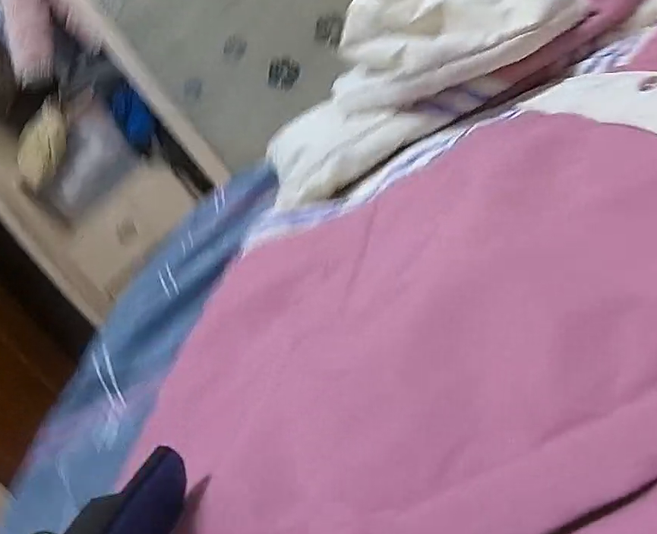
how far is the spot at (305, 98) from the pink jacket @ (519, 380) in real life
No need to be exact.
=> 115 cm
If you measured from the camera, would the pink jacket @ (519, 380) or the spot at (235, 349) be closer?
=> The pink jacket @ (519, 380)
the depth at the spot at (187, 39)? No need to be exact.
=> 106 cm
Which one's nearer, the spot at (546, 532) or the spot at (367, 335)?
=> The spot at (546, 532)
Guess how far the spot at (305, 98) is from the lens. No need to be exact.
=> 115 cm
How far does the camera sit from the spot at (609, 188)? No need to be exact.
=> 14 cm
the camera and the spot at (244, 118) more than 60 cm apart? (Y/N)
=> Y
